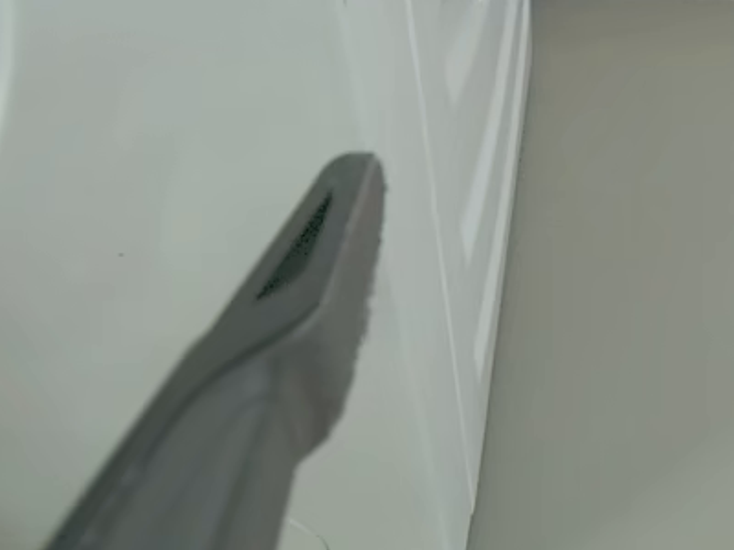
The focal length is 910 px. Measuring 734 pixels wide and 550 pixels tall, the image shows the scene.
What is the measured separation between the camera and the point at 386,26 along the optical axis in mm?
249

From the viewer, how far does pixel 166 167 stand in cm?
26.5

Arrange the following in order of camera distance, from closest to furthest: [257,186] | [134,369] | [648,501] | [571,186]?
[257,186] < [134,369] < [648,501] < [571,186]

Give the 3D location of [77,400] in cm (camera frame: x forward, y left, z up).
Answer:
(37.9, 10.7, -4.5)

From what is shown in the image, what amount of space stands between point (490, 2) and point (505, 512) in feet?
0.951

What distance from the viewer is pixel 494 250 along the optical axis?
579mm

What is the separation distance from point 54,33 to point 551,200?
0.504 m

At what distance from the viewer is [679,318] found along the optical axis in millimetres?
597

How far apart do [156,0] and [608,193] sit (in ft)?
1.708

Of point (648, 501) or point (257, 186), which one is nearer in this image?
point (257, 186)

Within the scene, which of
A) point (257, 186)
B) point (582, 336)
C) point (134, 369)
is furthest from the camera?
point (582, 336)

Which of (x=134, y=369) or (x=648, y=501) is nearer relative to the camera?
(x=134, y=369)

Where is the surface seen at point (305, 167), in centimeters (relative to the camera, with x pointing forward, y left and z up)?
(25.4, 1.7, 3.0)

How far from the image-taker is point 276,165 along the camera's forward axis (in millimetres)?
256

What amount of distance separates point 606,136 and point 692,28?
0.175m

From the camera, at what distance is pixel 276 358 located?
0.276 ft

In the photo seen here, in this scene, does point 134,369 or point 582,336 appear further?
point 582,336

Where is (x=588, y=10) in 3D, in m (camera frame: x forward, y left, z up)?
(0.843, -0.212, 0.259)

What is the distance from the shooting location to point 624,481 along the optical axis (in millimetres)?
534

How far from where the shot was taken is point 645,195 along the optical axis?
2.212 ft

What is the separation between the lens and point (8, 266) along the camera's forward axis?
31.6 cm

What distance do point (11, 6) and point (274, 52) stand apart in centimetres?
6.4

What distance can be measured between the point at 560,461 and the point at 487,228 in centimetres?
14.7
